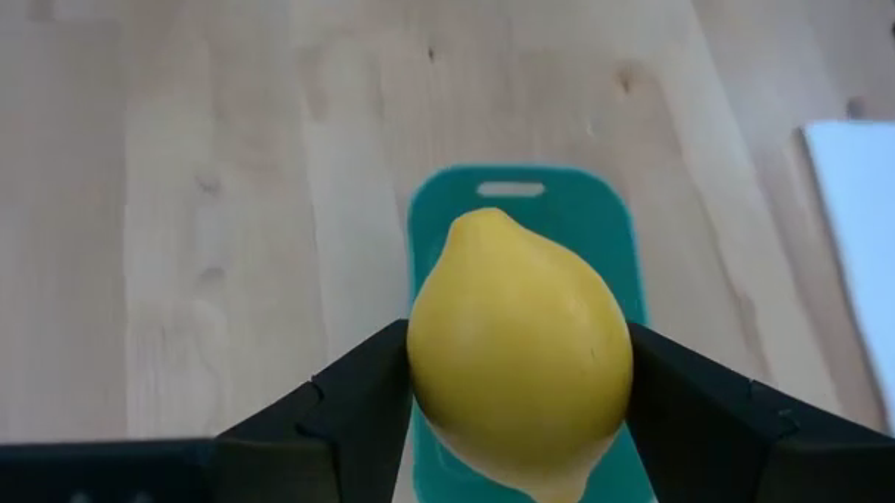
**how much left or right till im lined up with the yellow lemon at (519, 347)
(Unit: centimetres)**
Left: 0.3 centimetres

